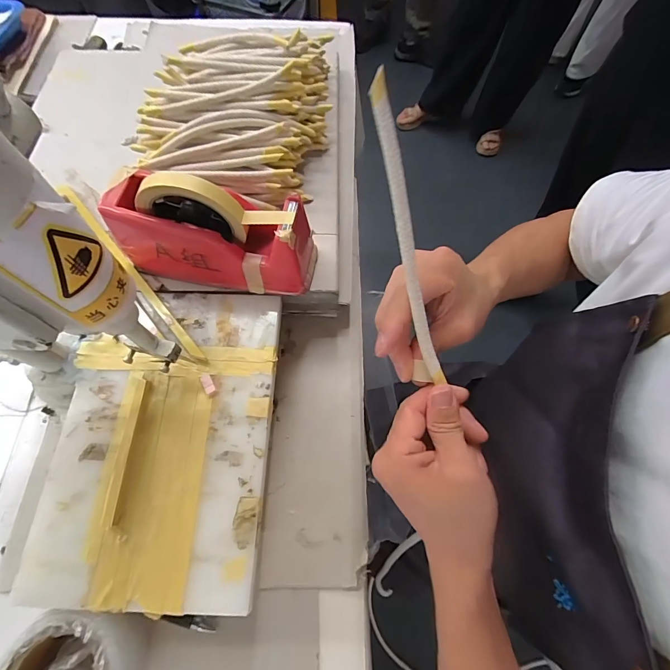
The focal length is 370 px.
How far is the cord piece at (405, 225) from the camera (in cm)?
23.4
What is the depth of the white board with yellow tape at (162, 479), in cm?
36.1
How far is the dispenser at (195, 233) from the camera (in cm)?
38.0
